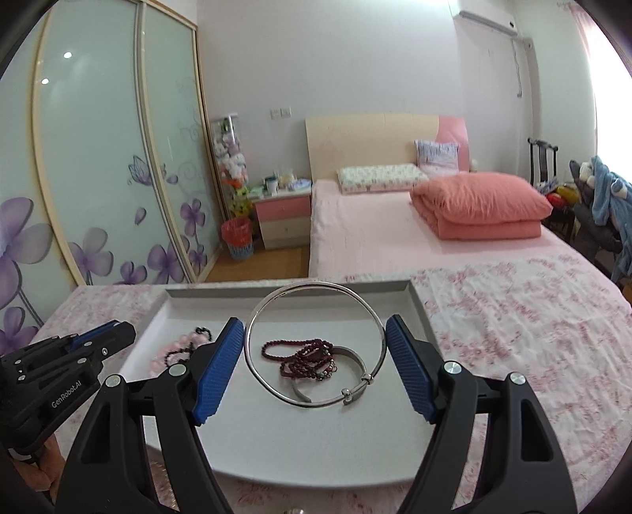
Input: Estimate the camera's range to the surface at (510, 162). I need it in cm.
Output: Close to 188.0 cm.
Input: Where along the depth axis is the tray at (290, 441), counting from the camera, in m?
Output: 0.151 m or so.
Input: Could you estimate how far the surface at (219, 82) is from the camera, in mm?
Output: Estimated at 1630 mm.
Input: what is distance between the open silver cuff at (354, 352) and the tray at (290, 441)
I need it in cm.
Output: Roughly 10.0 cm.
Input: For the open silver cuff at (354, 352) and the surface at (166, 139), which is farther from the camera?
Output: That's the surface at (166, 139).
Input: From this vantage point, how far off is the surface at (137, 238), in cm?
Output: About 107.6 cm from the camera.
